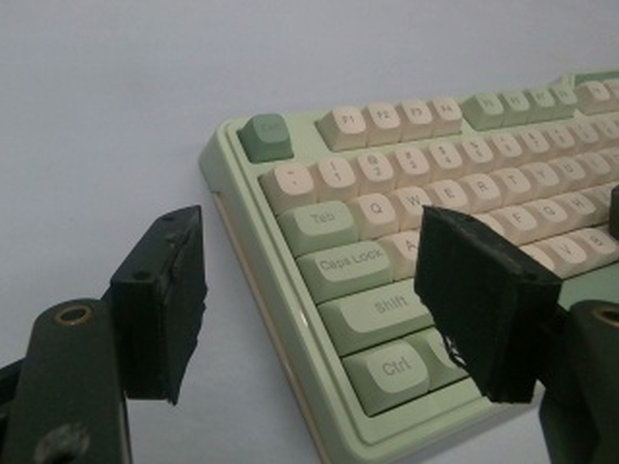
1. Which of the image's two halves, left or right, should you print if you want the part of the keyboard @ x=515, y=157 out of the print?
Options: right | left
left
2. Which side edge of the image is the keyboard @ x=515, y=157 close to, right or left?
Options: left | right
right
